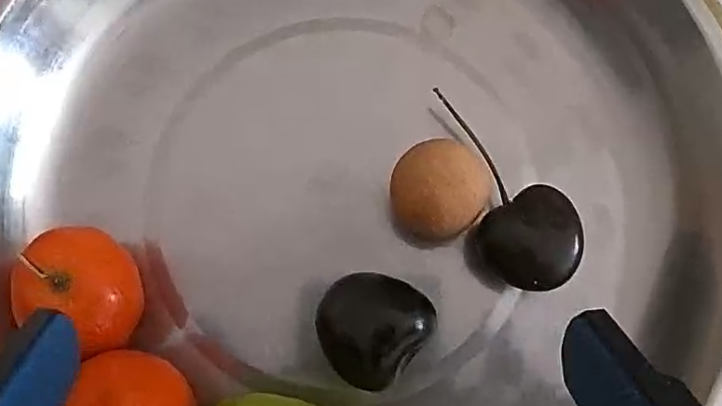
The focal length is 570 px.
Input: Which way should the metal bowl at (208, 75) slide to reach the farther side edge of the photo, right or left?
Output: right
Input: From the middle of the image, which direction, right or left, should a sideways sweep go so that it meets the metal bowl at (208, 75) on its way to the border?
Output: left
